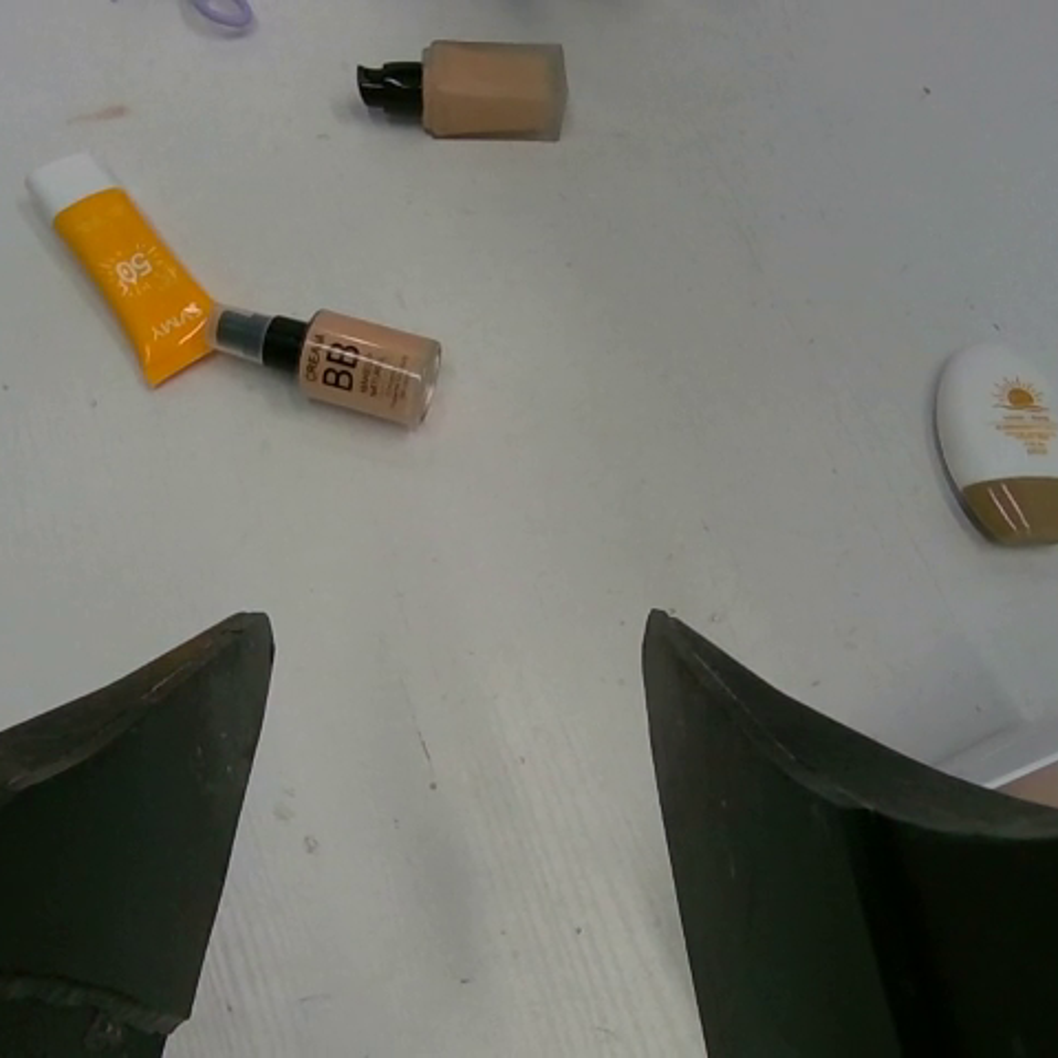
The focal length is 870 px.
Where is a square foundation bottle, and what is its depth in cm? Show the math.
Location: (474, 89)
Edge pixels: (357, 87), (567, 92)
Span in pixels = √((567 − 357)² + (92 − 87)²) = 210 px
Physical span ≈ 10.1 cm
Distance = focal length × physical span ÷ span in pixels = 870 × 10.1 ÷ 210 = 41.8 cm
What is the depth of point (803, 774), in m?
0.08
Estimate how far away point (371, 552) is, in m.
0.35
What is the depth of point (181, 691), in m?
0.11
